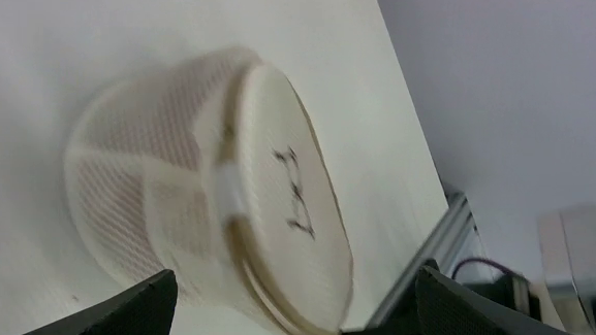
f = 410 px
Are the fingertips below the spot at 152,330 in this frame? No.
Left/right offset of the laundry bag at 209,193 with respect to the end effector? From here, 1.5 in to the left.
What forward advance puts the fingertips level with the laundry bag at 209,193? Still 1.9 in.
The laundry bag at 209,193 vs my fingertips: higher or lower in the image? In the image, the laundry bag at 209,193 appears higher than the fingertips.
